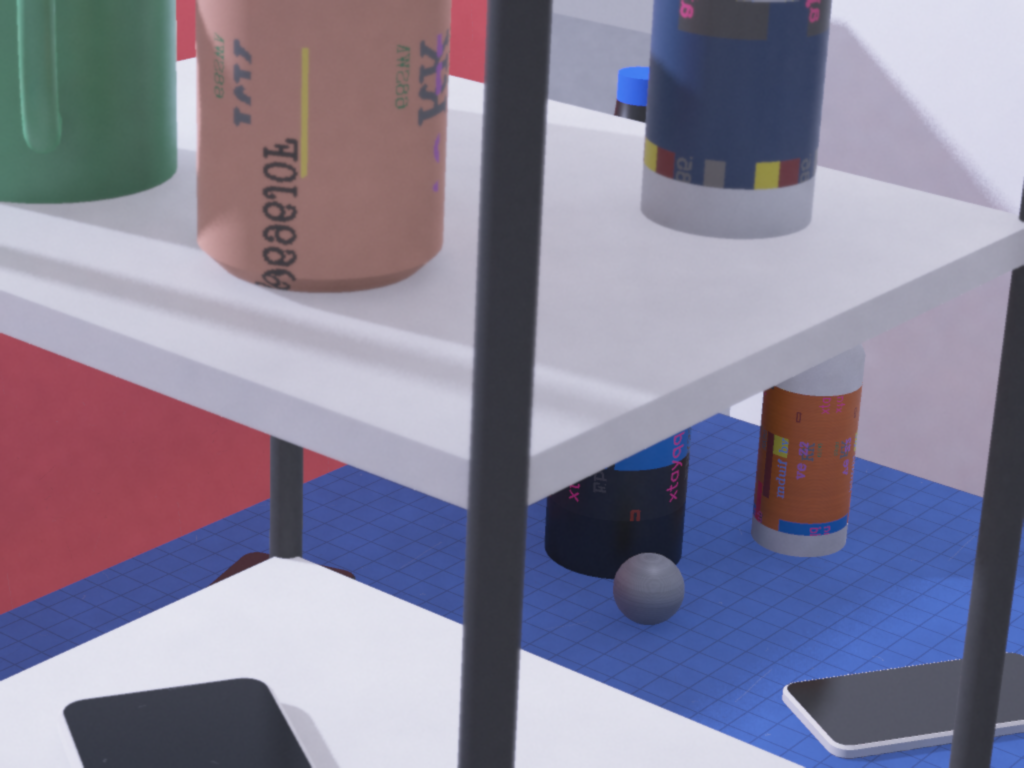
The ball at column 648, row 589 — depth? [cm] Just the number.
139

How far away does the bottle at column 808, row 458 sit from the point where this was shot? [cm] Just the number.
149

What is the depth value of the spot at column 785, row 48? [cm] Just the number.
67

